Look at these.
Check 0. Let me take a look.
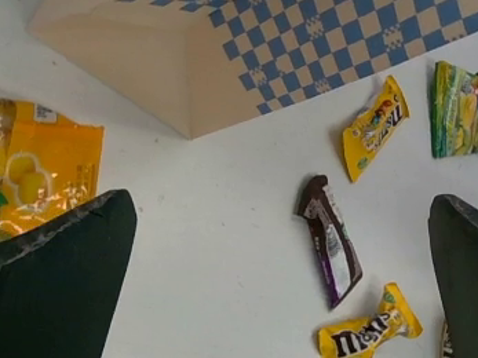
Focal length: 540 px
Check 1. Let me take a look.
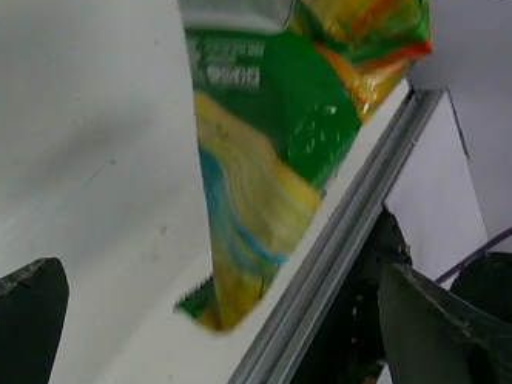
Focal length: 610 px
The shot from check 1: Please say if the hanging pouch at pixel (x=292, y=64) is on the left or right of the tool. Right
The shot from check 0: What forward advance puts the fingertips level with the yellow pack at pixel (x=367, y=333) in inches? About 4.5 inches
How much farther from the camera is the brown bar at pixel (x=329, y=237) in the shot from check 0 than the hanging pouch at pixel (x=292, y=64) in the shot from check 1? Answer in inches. 15.5 inches
